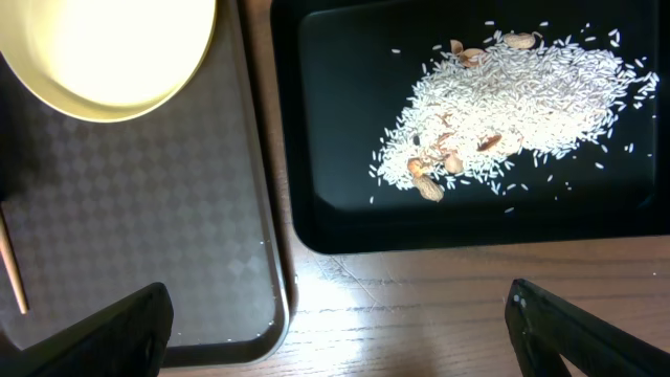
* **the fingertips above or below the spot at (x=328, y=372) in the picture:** above
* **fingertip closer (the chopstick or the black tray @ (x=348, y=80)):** the black tray
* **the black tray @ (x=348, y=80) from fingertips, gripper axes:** right 1.1 cm, up 3.8 cm, forward 19.7 cm
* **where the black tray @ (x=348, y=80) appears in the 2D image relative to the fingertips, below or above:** above
